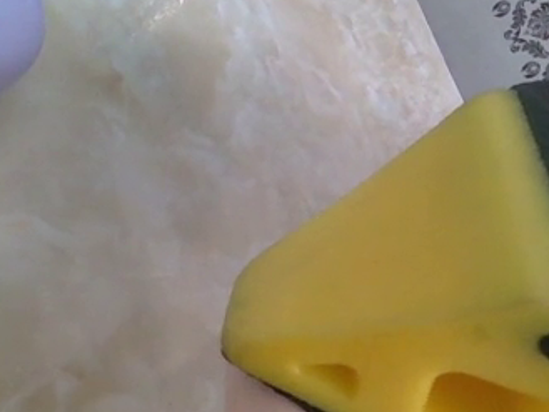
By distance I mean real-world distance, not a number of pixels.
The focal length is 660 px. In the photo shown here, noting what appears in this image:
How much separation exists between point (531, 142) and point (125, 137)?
0.126 m

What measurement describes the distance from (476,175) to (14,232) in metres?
0.100

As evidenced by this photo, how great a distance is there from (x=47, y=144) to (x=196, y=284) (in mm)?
51

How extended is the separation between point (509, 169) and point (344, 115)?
0.243 m

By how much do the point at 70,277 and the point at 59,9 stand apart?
7.7 cm

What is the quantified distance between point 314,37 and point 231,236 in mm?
154

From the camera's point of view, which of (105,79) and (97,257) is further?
(105,79)

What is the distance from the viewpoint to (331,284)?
6.5 centimetres

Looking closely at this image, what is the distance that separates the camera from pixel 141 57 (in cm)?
19.4

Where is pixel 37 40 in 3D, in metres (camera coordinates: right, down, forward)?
(-0.048, -0.034, 0.135)

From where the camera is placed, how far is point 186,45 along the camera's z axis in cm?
21.7

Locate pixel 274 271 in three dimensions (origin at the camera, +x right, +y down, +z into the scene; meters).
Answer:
(0.000, 0.007, 0.074)

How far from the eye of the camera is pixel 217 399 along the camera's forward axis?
15.7cm

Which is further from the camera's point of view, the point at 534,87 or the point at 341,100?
the point at 341,100

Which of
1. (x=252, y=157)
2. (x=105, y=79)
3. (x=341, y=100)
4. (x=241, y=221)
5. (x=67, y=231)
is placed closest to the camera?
(x=67, y=231)

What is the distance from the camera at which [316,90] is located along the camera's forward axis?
0.946ft

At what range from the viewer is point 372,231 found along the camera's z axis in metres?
0.067

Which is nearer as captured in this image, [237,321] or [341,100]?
[237,321]

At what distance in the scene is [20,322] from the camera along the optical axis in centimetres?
12.3

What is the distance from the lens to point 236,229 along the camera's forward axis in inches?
7.65

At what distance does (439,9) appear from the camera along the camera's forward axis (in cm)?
60.3

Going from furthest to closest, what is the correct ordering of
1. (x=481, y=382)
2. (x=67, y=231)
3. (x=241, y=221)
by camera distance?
(x=241, y=221)
(x=67, y=231)
(x=481, y=382)

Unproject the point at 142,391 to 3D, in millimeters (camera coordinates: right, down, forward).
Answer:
(-29, 40, 139)
